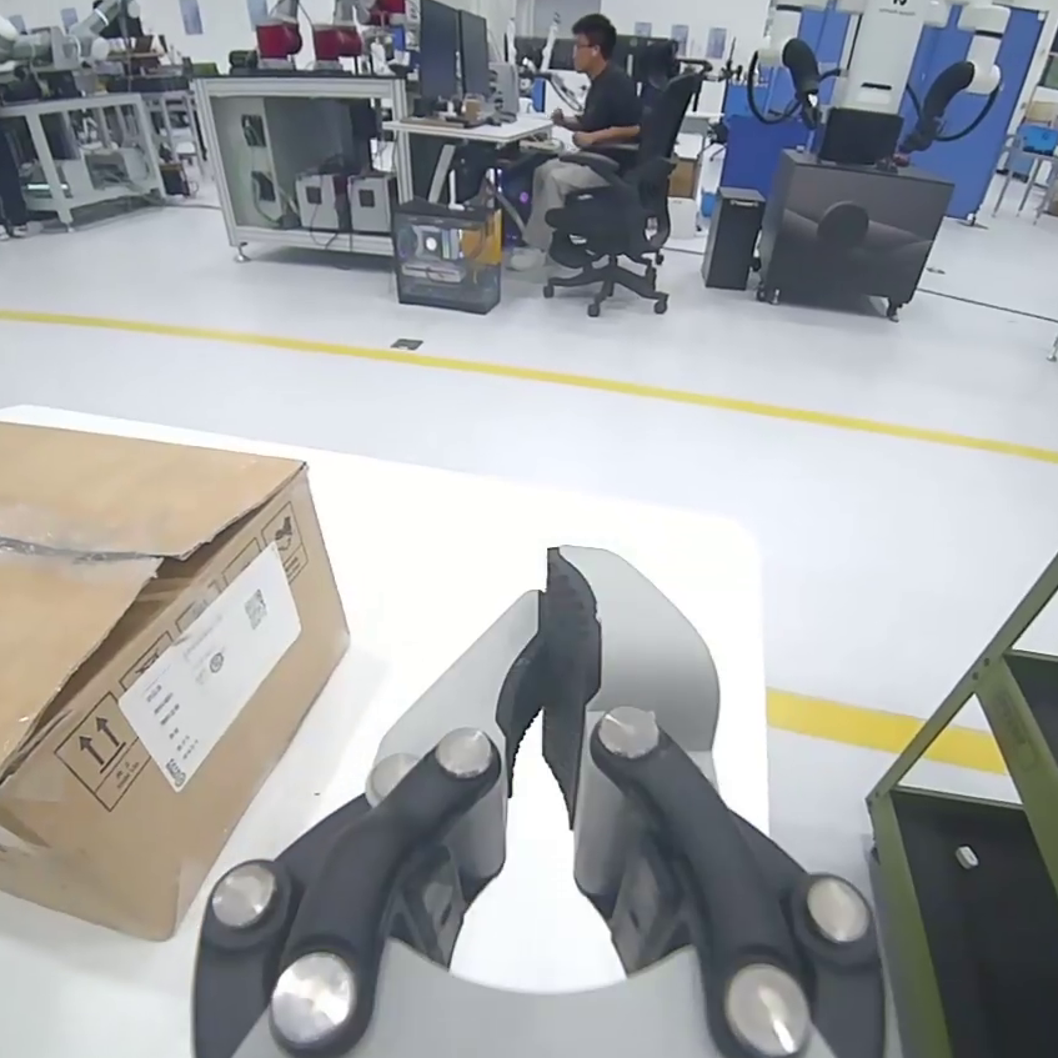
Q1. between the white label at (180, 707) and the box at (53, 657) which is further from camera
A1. the white label

